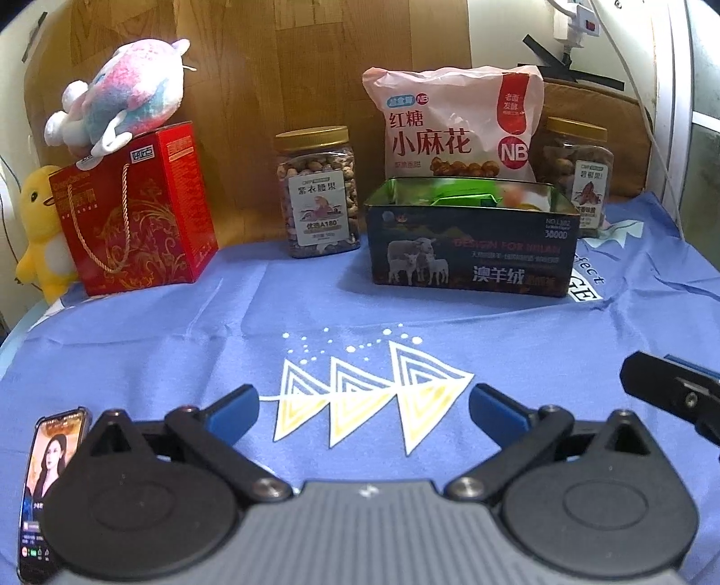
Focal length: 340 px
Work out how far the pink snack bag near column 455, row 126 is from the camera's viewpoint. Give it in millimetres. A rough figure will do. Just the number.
350
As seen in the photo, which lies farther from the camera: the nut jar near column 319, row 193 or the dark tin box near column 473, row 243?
nut jar
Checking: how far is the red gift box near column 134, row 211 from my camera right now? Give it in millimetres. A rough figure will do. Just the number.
316
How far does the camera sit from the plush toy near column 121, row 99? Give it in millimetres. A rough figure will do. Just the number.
227
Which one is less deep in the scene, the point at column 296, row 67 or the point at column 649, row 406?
point at column 649, row 406
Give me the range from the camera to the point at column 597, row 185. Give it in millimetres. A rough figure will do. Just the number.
358
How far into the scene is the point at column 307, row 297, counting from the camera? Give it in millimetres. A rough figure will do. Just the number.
323
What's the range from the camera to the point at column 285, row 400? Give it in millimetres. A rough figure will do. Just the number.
218
